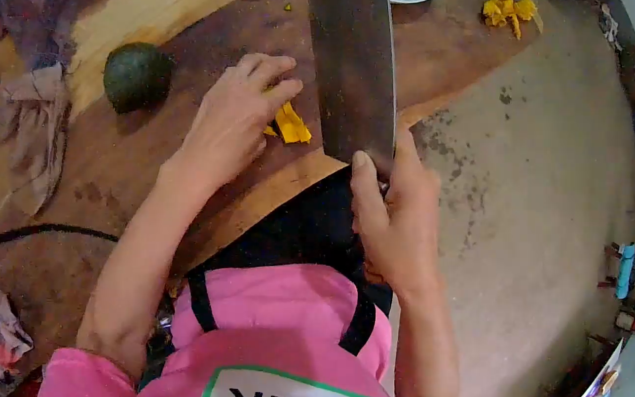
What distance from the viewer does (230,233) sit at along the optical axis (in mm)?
371

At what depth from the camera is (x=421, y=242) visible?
213mm

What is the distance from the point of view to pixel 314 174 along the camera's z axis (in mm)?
382

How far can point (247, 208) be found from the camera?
0.371 meters

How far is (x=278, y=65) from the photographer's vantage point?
0.275 m

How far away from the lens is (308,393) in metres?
0.209

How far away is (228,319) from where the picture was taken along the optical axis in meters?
0.331

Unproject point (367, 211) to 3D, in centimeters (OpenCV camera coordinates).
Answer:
(3.7, 1.0, 22.2)

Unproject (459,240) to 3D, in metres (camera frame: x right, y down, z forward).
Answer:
(0.576, 0.171, 1.127)

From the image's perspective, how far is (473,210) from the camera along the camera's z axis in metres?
1.116

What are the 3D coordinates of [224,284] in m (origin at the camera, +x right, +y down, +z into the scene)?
(-0.117, 0.109, 0.360)

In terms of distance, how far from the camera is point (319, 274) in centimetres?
38.8
